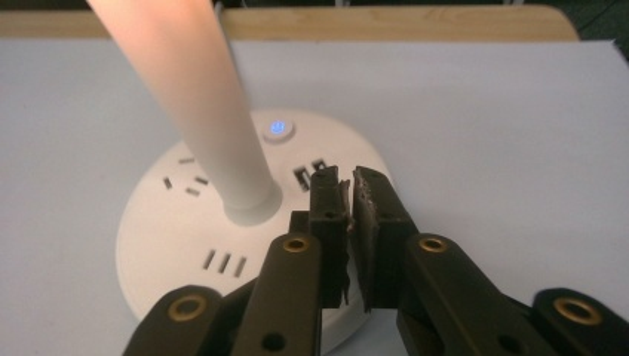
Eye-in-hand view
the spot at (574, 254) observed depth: 137 mm
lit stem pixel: (201, 111)
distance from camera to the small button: 153 mm
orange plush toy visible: false
